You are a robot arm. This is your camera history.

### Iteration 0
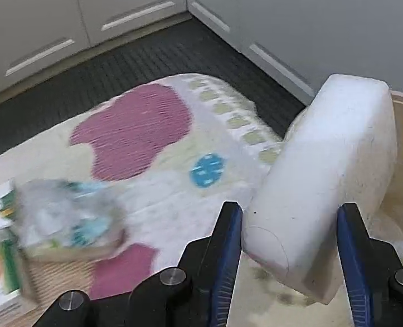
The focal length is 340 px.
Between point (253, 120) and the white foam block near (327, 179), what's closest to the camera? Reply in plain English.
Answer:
The nearer one is the white foam block near (327, 179).
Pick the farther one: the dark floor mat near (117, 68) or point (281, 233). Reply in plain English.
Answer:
The dark floor mat near (117, 68), I'd say.
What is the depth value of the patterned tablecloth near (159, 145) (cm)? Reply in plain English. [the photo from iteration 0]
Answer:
Around 32.0 centimeters.

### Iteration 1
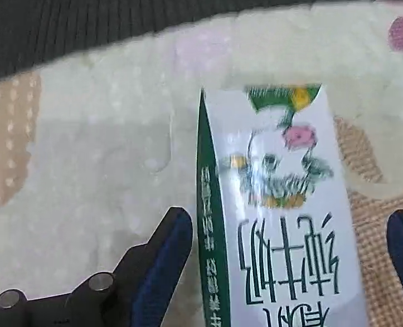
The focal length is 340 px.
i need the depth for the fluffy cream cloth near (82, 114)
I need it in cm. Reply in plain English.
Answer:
It's about 16.5 centimeters away.
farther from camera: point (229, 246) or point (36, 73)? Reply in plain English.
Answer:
My answer is point (36, 73).
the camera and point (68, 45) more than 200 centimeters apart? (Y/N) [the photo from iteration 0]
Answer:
N
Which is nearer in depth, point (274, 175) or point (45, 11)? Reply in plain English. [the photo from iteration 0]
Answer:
Point (274, 175) is in front.
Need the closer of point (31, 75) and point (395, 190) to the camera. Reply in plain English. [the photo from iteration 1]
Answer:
Point (395, 190) is nearer.
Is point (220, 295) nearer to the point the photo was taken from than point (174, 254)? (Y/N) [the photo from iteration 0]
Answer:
Y
